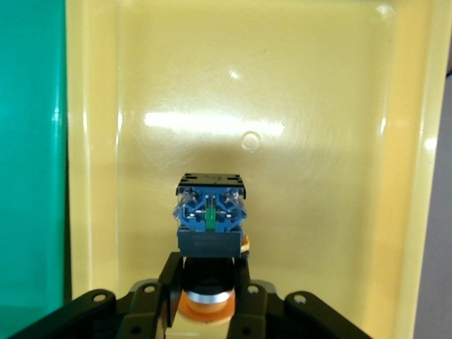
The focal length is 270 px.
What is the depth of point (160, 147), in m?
0.221
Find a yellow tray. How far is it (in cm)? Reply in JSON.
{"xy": [309, 98], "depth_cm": 21.9}
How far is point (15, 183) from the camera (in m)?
0.224
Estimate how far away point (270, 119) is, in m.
0.220
